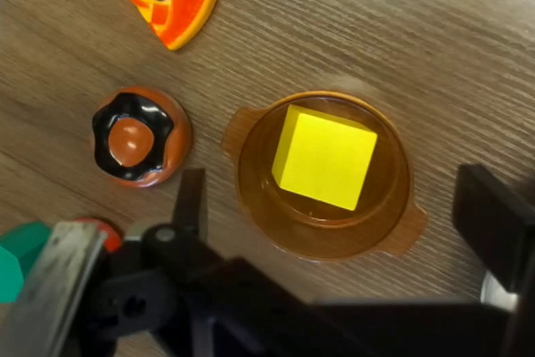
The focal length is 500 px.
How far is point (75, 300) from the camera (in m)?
0.093
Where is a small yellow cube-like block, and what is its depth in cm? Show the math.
Position in the image: (328, 143)
Edge pixels: (278, 143), (366, 170)
Size in pixels = √((366 − 278)² + (170 − 143)²) = 92 px
Actual size ≈ 4.7 cm
Distance from the camera = focal length × actual size / size in pixels = 500 × 4.7 / 92 = 25.5 cm
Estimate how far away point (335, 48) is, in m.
0.266
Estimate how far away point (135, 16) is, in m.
0.291
